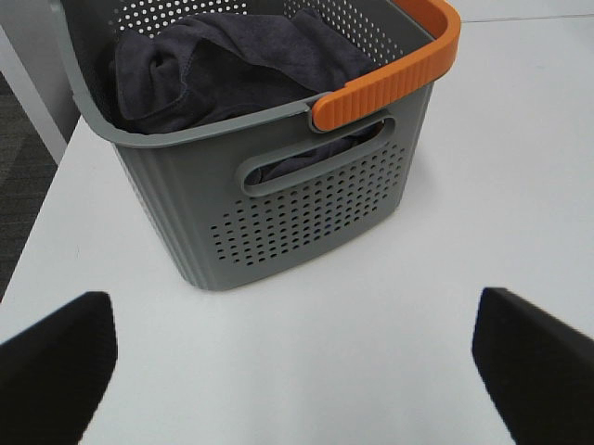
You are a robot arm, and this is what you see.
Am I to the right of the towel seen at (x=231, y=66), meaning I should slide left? yes
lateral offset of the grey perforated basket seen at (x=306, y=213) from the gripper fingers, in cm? Should be 1.2 centimeters to the right.
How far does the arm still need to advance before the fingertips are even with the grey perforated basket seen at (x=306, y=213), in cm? Close to 23.1 centimeters.
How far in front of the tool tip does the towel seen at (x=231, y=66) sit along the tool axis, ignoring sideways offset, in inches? Estimated 13.6 inches.
